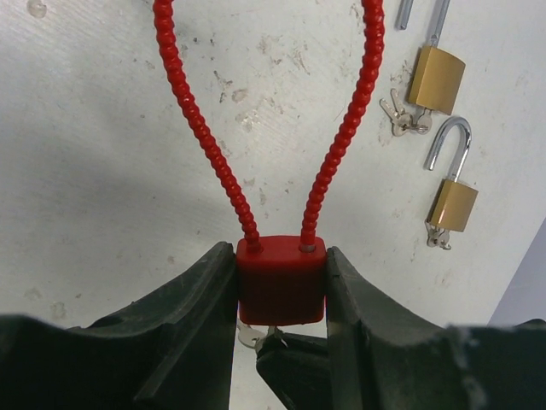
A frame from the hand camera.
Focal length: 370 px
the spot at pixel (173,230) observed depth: 223mm.
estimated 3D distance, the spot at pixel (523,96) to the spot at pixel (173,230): 435mm.
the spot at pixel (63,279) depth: 197mm.
